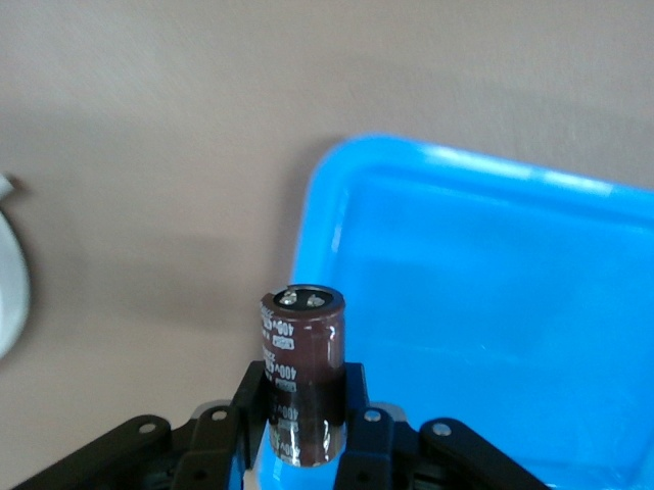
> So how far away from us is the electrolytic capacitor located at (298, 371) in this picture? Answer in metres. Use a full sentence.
From the look of it, the electrolytic capacitor located at (298, 371) is 0.134 m from the camera.
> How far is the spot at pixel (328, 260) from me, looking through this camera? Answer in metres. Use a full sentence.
The spot at pixel (328, 260) is at a depth of 0.248 m.
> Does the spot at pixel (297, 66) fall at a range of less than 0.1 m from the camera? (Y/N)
N
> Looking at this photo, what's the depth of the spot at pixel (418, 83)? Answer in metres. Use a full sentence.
Measured from the camera, the spot at pixel (418, 83) is 0.226 m away.
